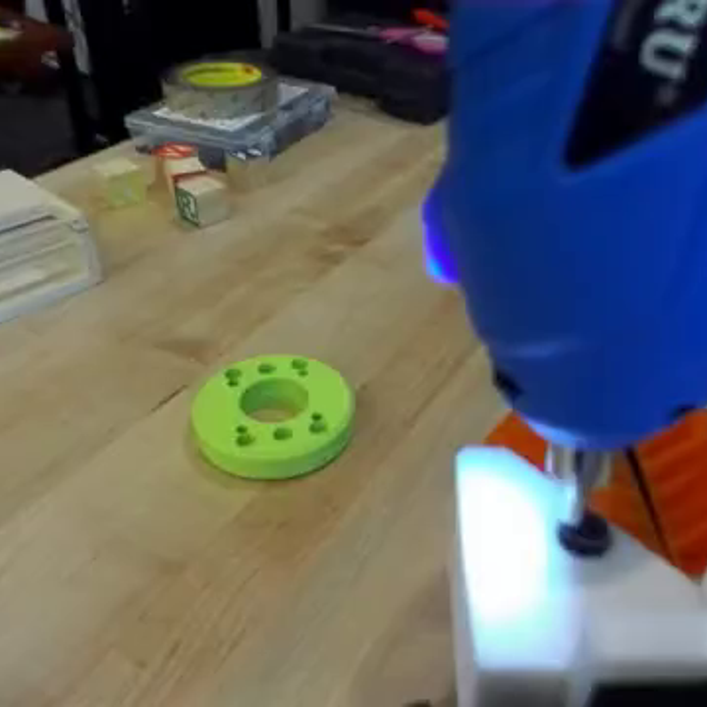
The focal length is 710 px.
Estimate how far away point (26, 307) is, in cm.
47.9
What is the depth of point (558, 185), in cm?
9.7
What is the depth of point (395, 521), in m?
0.359
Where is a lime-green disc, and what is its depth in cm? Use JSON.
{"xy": [273, 405], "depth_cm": 41.6}
